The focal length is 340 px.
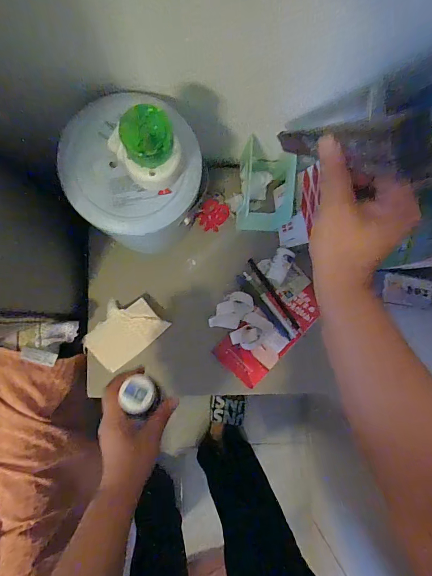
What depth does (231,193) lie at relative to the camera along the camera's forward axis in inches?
22.43

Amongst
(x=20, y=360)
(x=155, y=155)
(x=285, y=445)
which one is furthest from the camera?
(x=285, y=445)

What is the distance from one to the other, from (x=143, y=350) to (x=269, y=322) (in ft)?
0.698

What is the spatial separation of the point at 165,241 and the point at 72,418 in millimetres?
318

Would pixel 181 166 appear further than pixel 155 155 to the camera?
Yes

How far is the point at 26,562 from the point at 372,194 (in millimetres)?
664

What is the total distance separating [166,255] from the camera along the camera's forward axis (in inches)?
22.07

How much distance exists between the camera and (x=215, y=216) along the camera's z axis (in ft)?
1.882

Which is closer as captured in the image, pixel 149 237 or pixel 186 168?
pixel 186 168

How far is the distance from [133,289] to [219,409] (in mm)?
586

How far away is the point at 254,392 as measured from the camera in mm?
574

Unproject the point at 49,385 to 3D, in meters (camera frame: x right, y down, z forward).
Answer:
(-0.241, 0.140, 0.493)

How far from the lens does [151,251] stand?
1.816 feet

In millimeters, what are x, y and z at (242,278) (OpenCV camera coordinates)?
(45, -17, 574)

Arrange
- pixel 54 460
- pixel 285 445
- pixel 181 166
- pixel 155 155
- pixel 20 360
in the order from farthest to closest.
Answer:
pixel 285 445 → pixel 54 460 → pixel 20 360 → pixel 181 166 → pixel 155 155

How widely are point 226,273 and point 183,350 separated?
14.7 centimetres

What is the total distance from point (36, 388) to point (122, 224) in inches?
11.24

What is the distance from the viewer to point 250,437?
109.3cm

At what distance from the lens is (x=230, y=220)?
577 millimetres

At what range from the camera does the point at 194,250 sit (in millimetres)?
573

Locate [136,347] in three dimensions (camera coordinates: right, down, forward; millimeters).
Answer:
(-127, 95, 547)

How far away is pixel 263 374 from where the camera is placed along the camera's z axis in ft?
1.894

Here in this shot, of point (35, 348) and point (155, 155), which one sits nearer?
point (155, 155)
